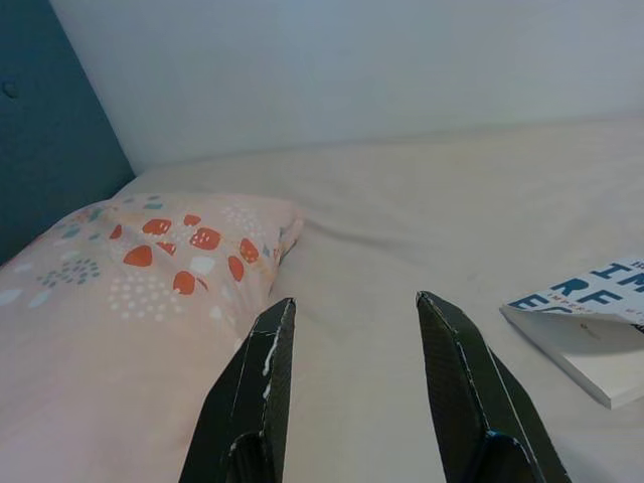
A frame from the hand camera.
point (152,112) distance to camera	34.9 in
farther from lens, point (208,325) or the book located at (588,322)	the book located at (588,322)
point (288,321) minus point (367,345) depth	-14.1 in
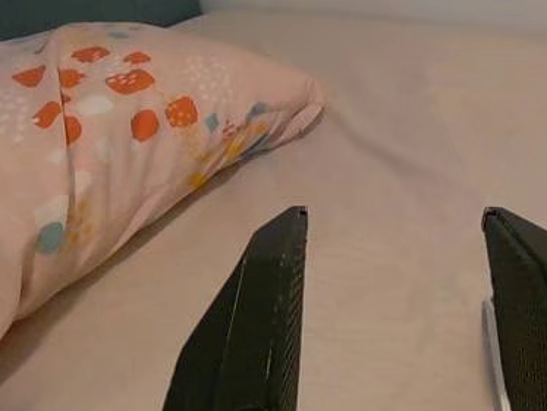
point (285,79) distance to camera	25.7 in
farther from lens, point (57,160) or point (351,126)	point (351,126)
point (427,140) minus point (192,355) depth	21.3 in
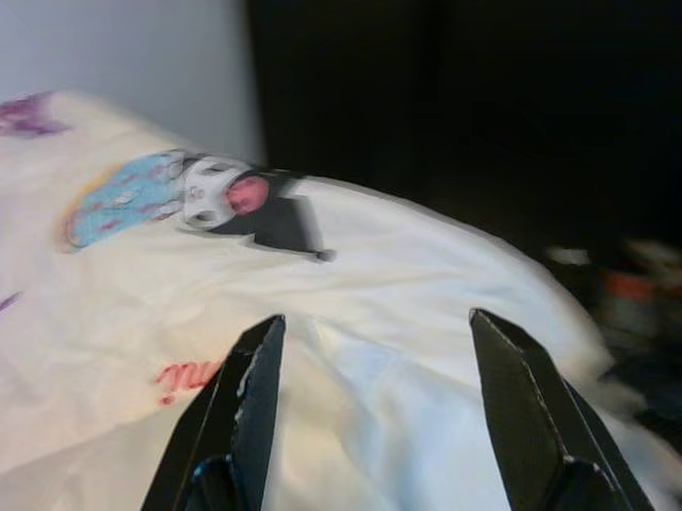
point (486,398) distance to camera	4.0 in
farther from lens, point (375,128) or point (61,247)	point (375,128)
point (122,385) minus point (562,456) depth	8.6 in
